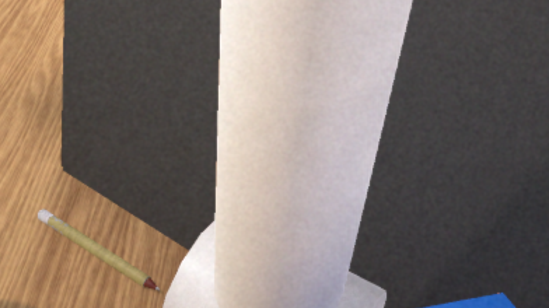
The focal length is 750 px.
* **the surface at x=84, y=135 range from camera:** 61.2 cm
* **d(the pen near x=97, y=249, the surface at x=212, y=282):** 20.2 cm
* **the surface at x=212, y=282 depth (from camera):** 39.8 cm
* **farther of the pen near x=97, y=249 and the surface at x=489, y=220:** the pen near x=97, y=249
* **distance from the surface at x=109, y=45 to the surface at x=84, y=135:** 9.8 cm
